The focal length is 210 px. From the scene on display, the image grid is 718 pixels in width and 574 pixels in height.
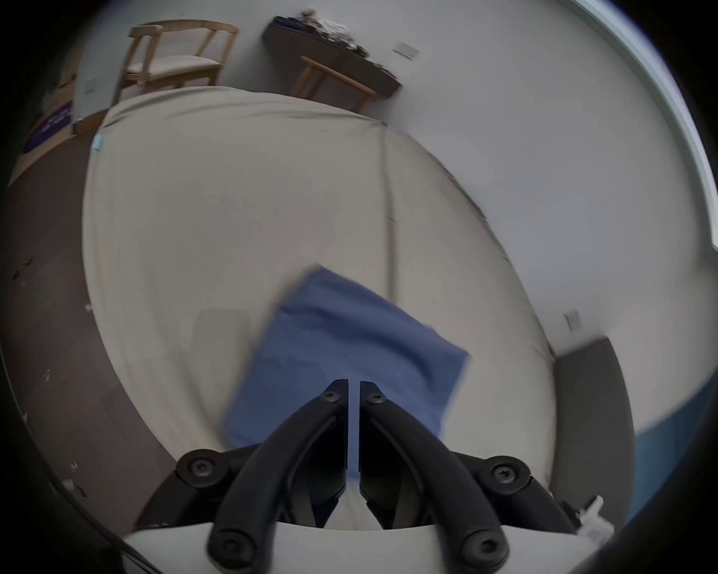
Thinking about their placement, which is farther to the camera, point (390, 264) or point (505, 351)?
point (505, 351)

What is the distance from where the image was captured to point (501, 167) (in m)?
0.93

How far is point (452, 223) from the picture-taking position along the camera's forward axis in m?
0.65

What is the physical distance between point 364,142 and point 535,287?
1341mm

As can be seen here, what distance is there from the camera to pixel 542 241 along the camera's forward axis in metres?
0.96

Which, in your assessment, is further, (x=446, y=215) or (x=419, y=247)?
(x=446, y=215)

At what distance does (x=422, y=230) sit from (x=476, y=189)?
3.135 feet

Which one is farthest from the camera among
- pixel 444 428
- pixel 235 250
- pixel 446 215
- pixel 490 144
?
pixel 490 144

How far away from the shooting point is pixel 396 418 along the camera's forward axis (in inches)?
2.83

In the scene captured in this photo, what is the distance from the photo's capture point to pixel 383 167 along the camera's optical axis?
0.52m

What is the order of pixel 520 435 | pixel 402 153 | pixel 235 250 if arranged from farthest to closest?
pixel 402 153 → pixel 520 435 → pixel 235 250

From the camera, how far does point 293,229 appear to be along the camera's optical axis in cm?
26.3

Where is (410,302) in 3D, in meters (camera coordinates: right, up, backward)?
(0.078, -0.022, -0.320)

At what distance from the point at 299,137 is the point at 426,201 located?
399 mm

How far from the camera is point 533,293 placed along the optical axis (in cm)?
111.6

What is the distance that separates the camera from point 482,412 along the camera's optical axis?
323 mm

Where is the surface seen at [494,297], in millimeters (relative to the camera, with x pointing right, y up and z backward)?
(442, -30, -607)

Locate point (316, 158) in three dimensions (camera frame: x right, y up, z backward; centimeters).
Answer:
(-8.3, 25.3, -35.9)

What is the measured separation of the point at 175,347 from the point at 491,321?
639 millimetres

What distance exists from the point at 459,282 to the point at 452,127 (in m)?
1.14

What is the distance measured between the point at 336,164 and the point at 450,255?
1.141 ft

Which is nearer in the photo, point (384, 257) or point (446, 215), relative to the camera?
point (384, 257)

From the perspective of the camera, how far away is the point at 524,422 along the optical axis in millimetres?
432
